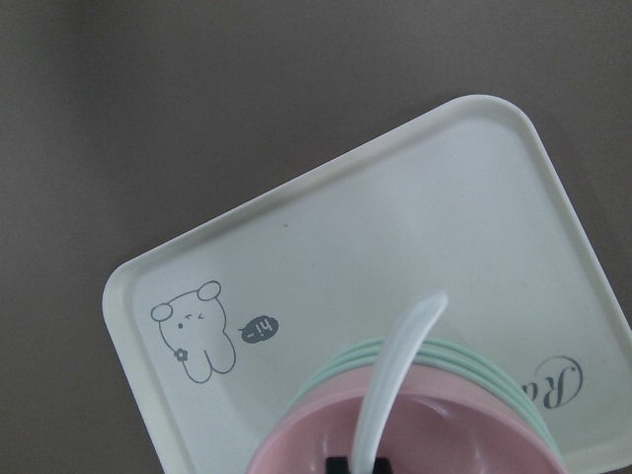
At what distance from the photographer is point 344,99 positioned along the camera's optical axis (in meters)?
0.287

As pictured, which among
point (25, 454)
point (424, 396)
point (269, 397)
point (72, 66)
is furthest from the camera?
point (25, 454)

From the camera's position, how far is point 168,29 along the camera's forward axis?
31.8 cm

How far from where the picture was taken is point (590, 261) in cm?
25.3

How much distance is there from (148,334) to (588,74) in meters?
0.326

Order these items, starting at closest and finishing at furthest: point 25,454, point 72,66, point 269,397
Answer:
1. point 269,397
2. point 72,66
3. point 25,454

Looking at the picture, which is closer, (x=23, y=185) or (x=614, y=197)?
(x=614, y=197)

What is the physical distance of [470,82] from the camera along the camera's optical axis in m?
0.267

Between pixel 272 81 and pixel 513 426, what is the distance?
9.43 inches

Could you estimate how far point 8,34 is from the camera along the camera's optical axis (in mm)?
355

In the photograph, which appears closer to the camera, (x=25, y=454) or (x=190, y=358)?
(x=190, y=358)

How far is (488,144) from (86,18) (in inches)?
11.77

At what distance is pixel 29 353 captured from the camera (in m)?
0.361

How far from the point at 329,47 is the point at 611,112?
0.545 ft

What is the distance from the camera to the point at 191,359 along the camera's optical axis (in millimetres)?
323

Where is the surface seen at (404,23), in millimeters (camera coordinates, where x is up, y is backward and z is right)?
(128, -276, 53)

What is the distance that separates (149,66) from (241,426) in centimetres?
26.0

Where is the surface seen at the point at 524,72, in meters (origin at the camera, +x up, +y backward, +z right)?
(0.093, -0.259, 0.118)

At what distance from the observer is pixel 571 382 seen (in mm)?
258

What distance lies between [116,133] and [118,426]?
0.217 meters

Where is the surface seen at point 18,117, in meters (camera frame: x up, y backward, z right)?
(0.093, -0.356, -0.234)

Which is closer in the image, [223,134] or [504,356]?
[504,356]

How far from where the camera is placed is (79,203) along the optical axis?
0.343 m
